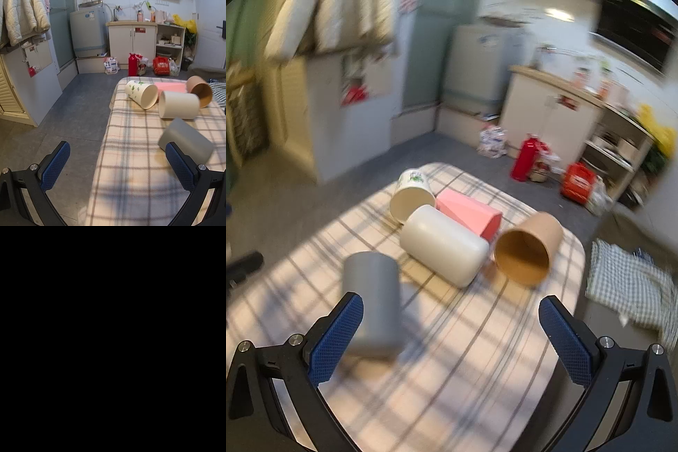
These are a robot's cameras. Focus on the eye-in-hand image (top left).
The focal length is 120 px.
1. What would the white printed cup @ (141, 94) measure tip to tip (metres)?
0.099 m
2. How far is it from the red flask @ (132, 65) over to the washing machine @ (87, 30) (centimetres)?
83.8 cm
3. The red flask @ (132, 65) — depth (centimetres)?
146.5 cm
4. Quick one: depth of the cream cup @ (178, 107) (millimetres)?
251 mm
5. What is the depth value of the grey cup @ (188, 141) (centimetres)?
16.6 cm
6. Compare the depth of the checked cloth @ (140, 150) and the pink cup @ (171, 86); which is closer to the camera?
The checked cloth
